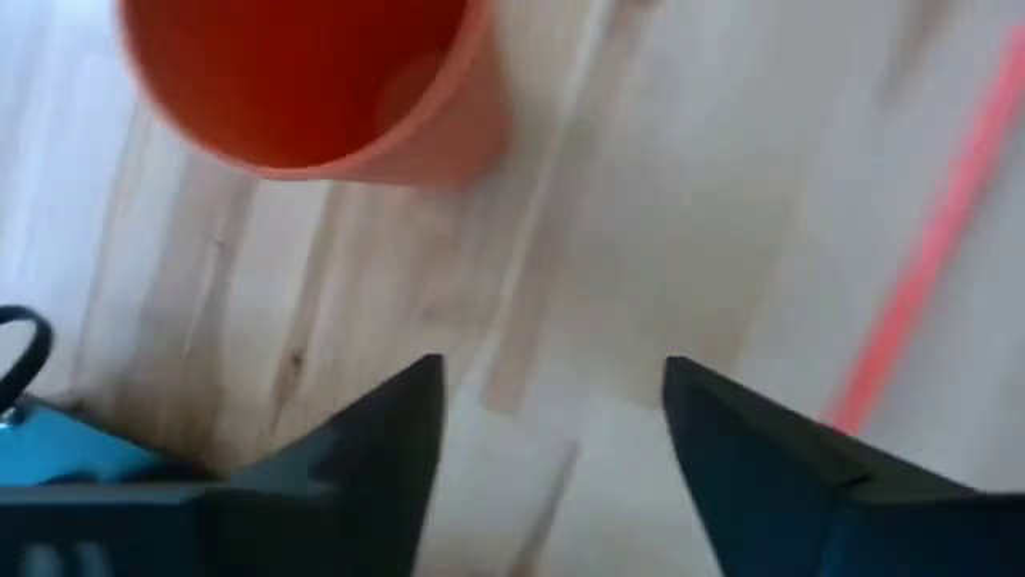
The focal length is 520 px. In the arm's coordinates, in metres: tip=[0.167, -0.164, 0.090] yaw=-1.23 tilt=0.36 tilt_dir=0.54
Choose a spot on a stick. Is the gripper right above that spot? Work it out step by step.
Stick: at (929, 273)
Spot straight below the gripper: (561, 342)
Gap right in the image ≈ 0.139 m
Gap up in the image ≈ 0.026 m
Image right, in the arm's axes = (cos(yaw), sin(yaw)) = (cos(-1.23), sin(-1.23)) = (0.334, -0.942)
Image up, in the arm's axes = (-sin(yaw), cos(yaw)) = (0.942, 0.334)
Move = gap right * image right + gap up * image up = 0.139 * (0.334, -0.942) + 0.026 * (0.942, 0.334) = (0.071, -0.122) m
Goal = tip + move = (0.167, -0.164) + (0.071, -0.122) = (0.238, -0.286) m
Length of the move = sqrt(0.071^2 + (-0.122)^2) = 0.141 m
Lined up (within 0.02 m)? 0.141 >= 0.02, so no
